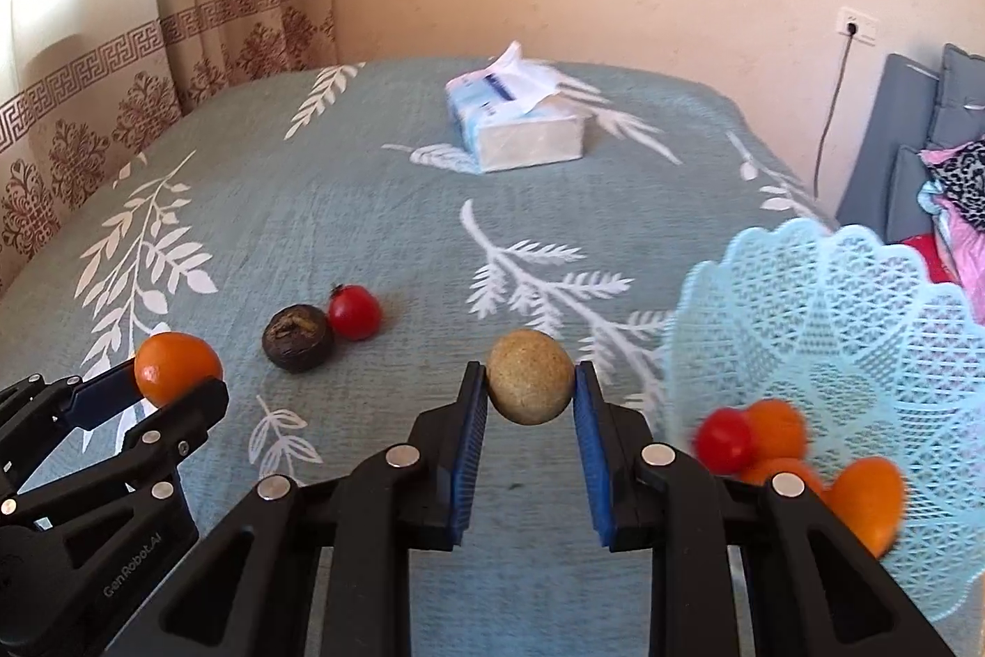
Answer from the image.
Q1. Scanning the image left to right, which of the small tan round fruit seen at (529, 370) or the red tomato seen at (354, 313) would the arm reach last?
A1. the small tan round fruit

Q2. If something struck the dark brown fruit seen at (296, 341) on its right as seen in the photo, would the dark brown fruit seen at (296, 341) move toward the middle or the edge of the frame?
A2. the edge

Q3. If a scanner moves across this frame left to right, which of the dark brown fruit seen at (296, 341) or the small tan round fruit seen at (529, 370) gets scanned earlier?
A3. the dark brown fruit

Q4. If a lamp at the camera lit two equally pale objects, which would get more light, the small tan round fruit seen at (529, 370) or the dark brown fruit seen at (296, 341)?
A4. the small tan round fruit

